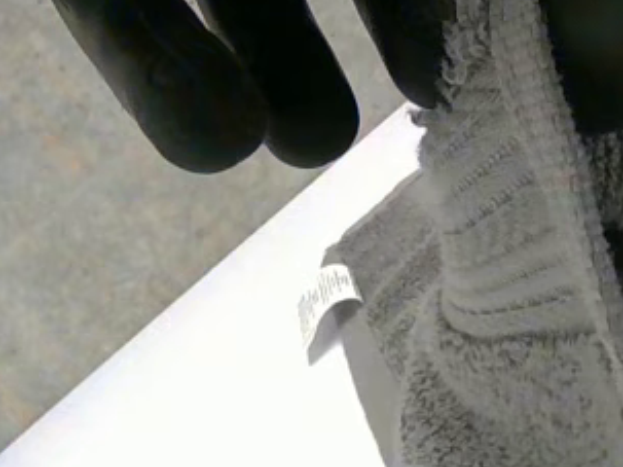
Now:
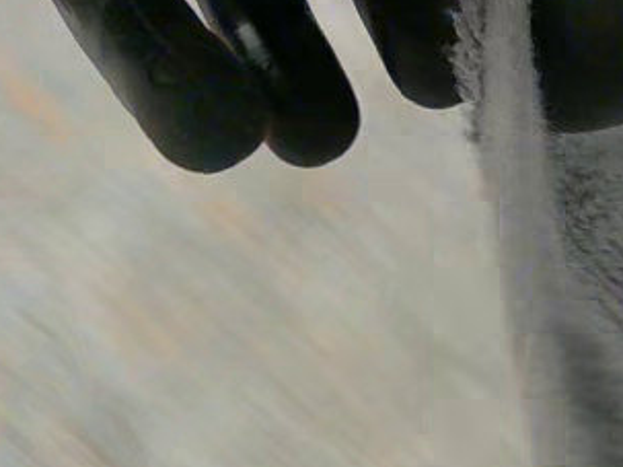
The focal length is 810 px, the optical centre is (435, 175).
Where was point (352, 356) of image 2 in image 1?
out of view
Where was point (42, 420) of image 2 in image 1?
out of view
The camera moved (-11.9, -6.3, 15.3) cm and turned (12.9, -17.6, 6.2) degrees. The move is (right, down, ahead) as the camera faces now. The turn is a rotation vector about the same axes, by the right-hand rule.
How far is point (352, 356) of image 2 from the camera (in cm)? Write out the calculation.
In image 1: out of view, so can't triangulate
Depth ~ 54.1 cm
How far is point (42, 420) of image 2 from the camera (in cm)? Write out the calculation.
In image 1: out of view, so can't triangulate
Depth ~ 52.9 cm
